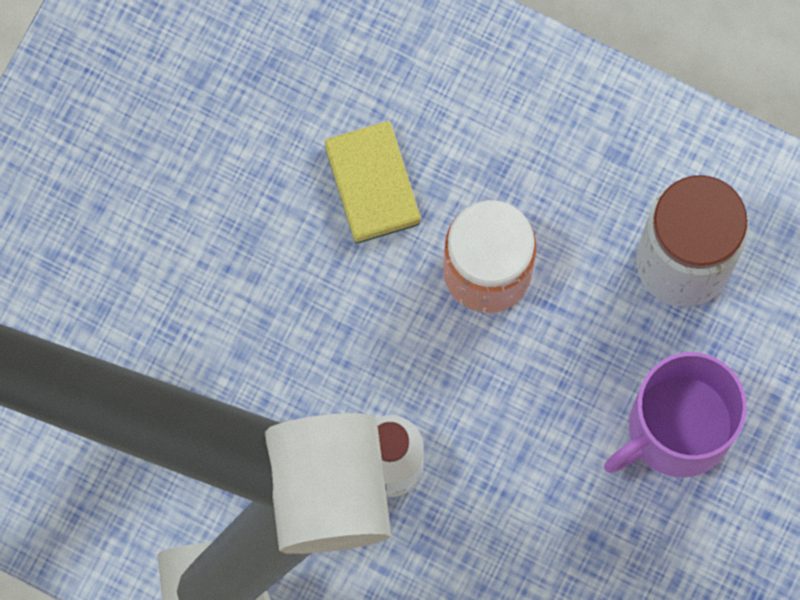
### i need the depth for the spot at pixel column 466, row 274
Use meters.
2.30

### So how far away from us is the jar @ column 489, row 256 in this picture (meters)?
2.30

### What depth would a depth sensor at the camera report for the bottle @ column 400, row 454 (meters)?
2.25

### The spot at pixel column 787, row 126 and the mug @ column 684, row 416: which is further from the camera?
spot at pixel column 787, row 126

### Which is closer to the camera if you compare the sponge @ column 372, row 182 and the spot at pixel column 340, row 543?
spot at pixel column 340, row 543

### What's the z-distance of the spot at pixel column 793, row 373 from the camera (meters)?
2.39

